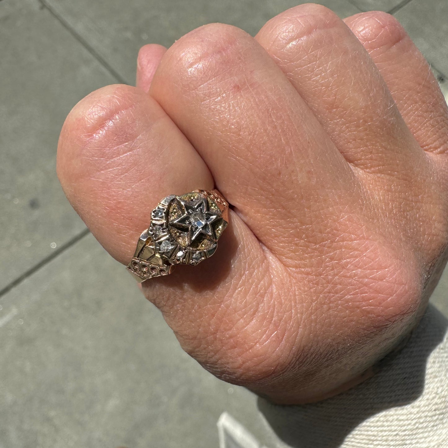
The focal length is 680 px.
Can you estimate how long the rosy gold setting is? Somewhere around 0.02 meters.
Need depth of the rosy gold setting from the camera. Close to 0.11 meters.
